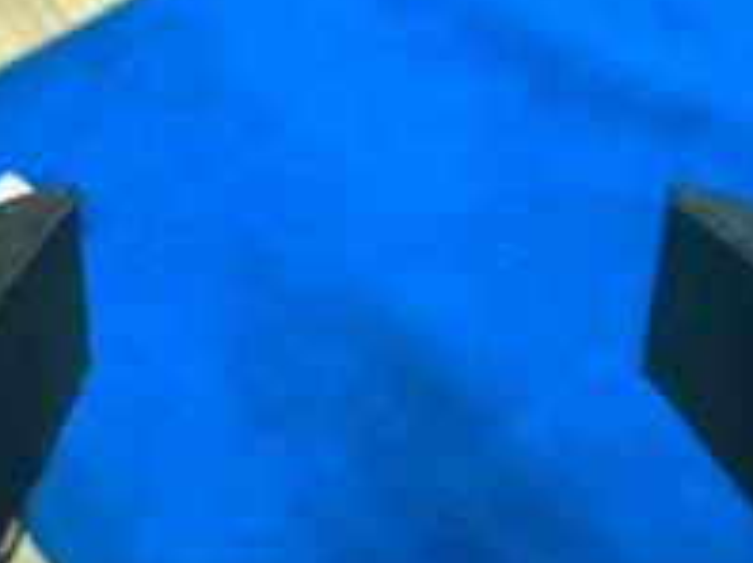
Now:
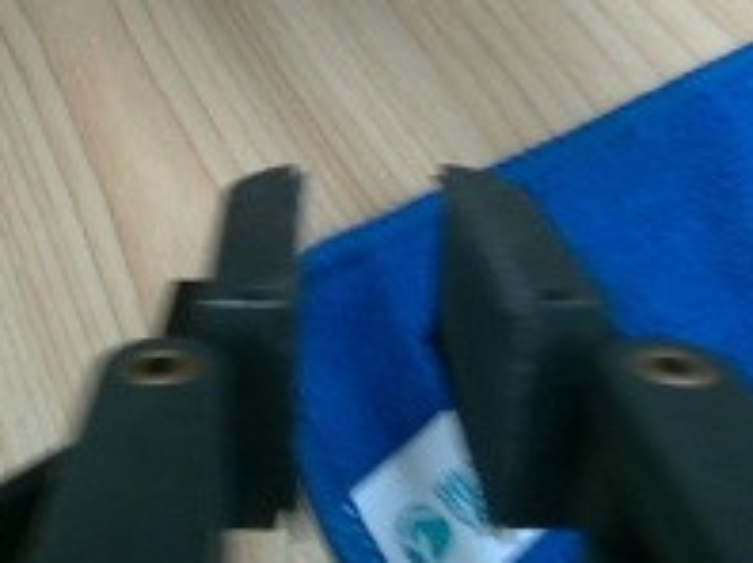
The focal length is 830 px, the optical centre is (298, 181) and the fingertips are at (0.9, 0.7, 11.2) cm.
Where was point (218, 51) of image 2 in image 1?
out of view
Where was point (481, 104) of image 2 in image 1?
[21, 19]
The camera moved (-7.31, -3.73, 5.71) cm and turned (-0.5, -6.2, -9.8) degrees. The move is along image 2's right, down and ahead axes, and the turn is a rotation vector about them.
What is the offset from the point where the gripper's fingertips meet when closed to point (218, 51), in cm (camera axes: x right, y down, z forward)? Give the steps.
Match in image 1: out of view, so can't triangulate
Depth by eye ≈ 16.5 cm
Right of the camera = (x - centre x) * depth / focal length = (218 - 298) * 16.5 / 830 = -1.6 cm
Down from the camera = (y - centre y) * depth / focal length = (51 - 181) * 16.5 / 830 = -2.6 cm
From the fingertips = (right, down, depth) - fingertips = (-1.6, -2.6, 16.5) - (0.9, 0.7, 11.2) = (-2.5, -3.3, 5.3) cm
Between the fingers? no
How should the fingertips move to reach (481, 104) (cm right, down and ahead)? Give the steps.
Match in image 1: (21, 19)
Lens distortion: small
Without the rotation = (21, 19) rotated by (0.5, 6.2, 9.8) degrees = (148, -20)
Disparity in x = 148 - 481 = -333 px
Pixels from centre = 148 - 298 = -150 px
Depth = (focal length * move right - pixels from centre * move ahead) / disparity = (830 * (-7.31) - (-150) * 5.71) / (-333) = (-6067.3 - (-856.5)) / (-333) = -5210.8 / (-333) = 15.6 cm
Right of the camera = (x - centre x) * depth / focal length = (481 - 298) * 15.6 / 830 = 3.4 cm
Down from the camera = (y - centre y) * depth / focal length = (104 - 181) * 15.6 / 830 = -1.4 cm
From the fingertips = (right, down, depth) - fingertips = (3.4, -1.4, 15.6) - (0.9, 0.7, 11.2) = (2.5, -2.1, 4.4) cm
Between the fingers? no
